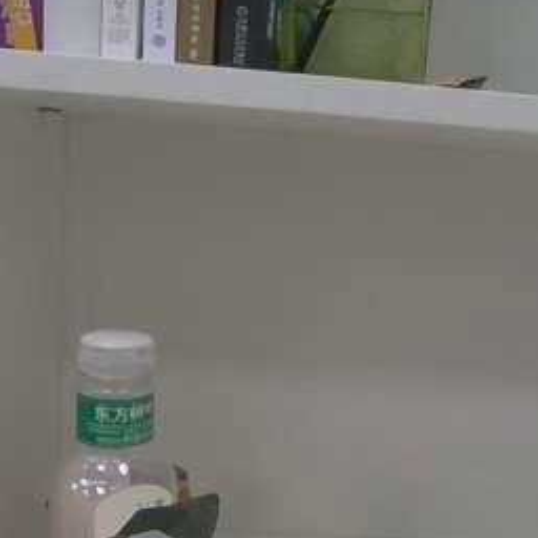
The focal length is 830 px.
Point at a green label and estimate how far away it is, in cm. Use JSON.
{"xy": [112, 423], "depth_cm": 43.8}
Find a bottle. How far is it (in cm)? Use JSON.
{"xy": [375, 30], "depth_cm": 50.3}
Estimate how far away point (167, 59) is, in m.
0.44
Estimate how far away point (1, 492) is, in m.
0.55
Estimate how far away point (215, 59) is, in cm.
44.3
